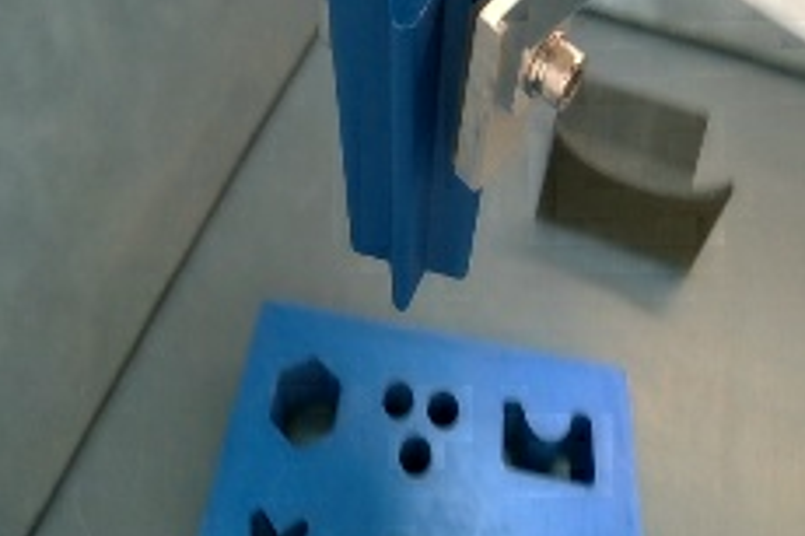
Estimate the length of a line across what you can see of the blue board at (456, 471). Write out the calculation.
Actual size ≈ 22.7 cm
Edges: (222, 471), (631, 471)
Size in the image = 631 - 222 = 409 px
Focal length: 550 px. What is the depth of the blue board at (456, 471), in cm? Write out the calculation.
Distance from the camera = focal length × actual size / size in the image = 550 × 22.7 / 409 = 30.5 cm
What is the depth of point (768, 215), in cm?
44.7
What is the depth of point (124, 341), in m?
0.389
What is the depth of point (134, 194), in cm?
40.9
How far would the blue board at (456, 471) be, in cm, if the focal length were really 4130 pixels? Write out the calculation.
Distance from the camera = focal length × actual size / size in the image = 4130 × 22.7 / 409 = 229.2 cm
